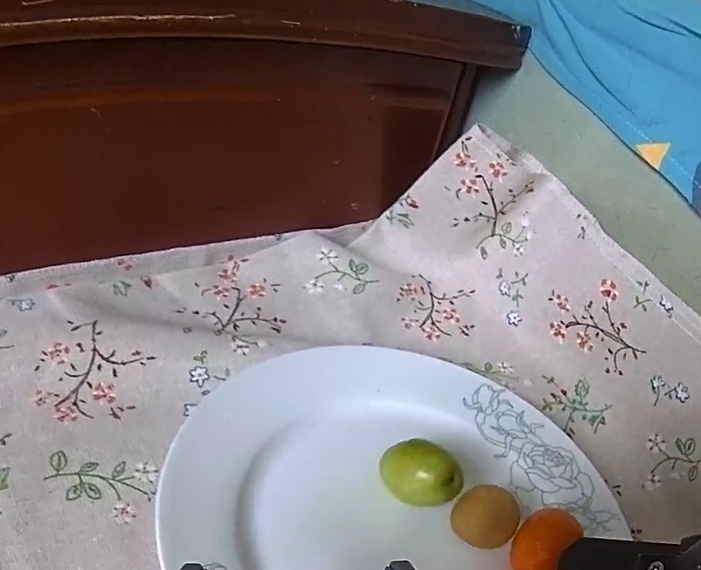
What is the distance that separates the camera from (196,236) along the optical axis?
358 millimetres

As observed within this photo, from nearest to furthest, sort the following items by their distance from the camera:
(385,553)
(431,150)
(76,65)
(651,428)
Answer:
(385,553) < (76,65) < (651,428) < (431,150)

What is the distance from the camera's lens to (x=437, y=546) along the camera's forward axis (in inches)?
9.62

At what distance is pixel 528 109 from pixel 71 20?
26.1 cm

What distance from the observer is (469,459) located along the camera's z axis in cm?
29.0

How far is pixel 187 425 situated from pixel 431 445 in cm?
10.2

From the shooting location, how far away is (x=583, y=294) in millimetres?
334

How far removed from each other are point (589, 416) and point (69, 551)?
271 mm

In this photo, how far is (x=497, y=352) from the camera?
366 millimetres

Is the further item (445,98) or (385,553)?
(445,98)

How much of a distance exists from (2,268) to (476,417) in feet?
0.82

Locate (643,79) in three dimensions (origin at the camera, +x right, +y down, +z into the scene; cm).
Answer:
(15.3, -11.4, 30.7)

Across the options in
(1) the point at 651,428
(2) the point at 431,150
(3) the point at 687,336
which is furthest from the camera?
(2) the point at 431,150

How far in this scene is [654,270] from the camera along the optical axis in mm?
315

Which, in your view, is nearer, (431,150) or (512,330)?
(512,330)

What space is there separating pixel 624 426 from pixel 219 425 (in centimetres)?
21.6

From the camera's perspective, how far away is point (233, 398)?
0.884 feet

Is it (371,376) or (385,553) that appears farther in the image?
(371,376)

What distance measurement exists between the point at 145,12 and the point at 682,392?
1.001ft

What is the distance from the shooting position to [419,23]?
326mm

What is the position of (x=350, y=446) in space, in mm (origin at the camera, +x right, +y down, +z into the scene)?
(0, 70, 278)

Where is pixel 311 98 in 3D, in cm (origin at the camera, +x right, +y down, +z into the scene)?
(-1.9, -10.1, 34.0)

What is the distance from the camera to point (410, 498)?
256mm
